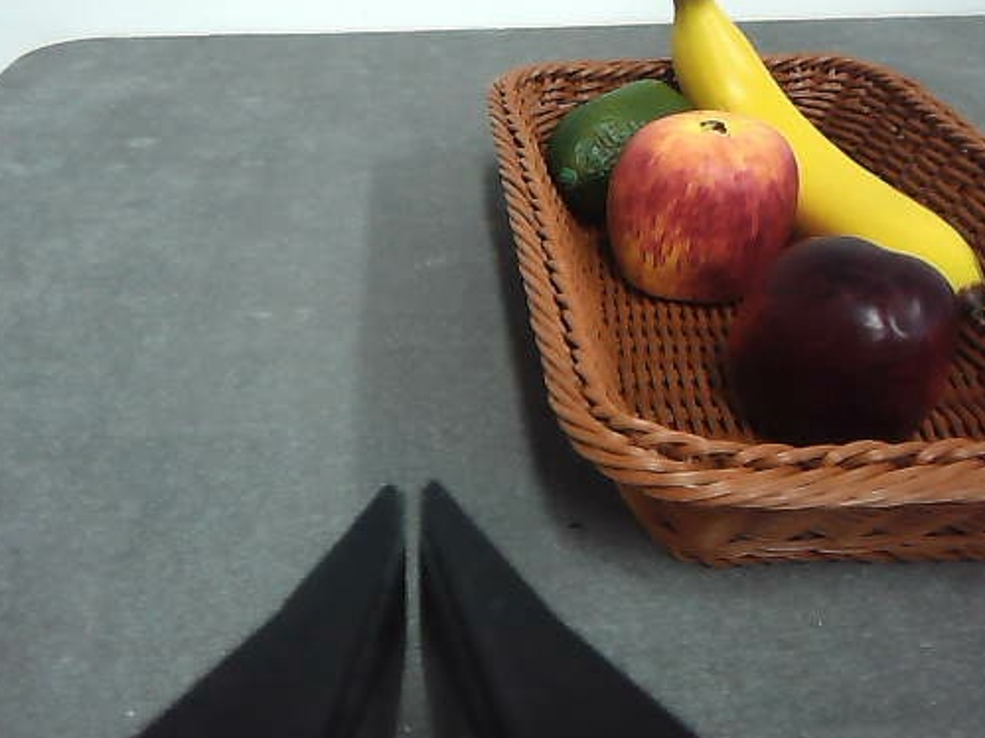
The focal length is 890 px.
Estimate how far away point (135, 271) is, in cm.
40.4
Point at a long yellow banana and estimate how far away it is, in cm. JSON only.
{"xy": [843, 200], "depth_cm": 34.7}
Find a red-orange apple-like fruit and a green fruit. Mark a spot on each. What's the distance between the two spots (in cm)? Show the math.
Red-orange apple-like fruit: at (703, 186), depth ≈ 31.9 cm
Green fruit: at (589, 137), depth ≈ 38.8 cm
Offset in the image plane ≈ 4.0 cm
Depth offset = 38.8 - 31.9 = 6.9 cm
Total distance = √(offset in the image plane² + depth offset²) = √(4.0² + 6.9²) = 8.0 cm
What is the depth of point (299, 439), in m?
0.309
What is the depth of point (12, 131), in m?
0.547
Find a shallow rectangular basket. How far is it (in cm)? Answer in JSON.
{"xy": [632, 362], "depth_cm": 32.4}
